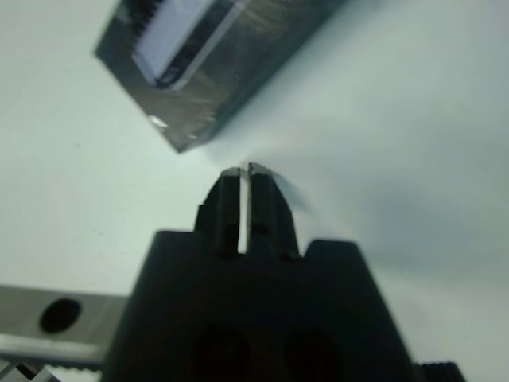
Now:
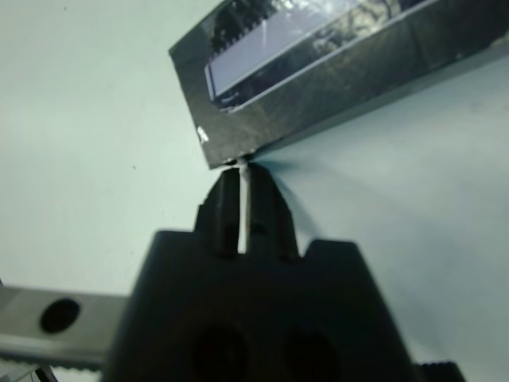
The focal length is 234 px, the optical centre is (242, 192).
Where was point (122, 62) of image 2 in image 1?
[36, 31]
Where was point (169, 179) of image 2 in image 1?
[118, 145]
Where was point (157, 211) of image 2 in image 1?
[115, 181]
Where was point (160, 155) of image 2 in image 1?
[102, 122]
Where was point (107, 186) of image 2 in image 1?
[56, 171]
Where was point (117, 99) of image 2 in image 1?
[41, 73]
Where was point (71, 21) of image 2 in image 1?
out of view
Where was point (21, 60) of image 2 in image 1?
out of view
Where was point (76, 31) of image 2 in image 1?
out of view
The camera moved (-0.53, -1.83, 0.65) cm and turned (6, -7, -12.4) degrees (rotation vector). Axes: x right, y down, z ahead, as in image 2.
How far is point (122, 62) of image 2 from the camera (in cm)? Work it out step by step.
Match in image 1: (36, 31)
Lens distortion: too large to triangulate
Estimated depth ≈ 14.4 cm
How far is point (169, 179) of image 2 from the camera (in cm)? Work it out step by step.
Match in image 1: (118, 145)
Lens distortion: small
With the camera's turn undone = (118, 145) rotated by (-6, 7, 12.4) degrees = (164, 151)
Parallax in y = 151 − 179 = -28 px
Pixels from centre = 151 − 192 = -41 px
Depth = (focal length × move down − pixels from centre × move ahead) ÷ parallax = (234 × (-1.83) − (-41) × 0.65) ÷ (-28) = (-428.22 − (-26.65)) ÷ (-28) = -401.57 ÷ (-28) = 14.3 cm
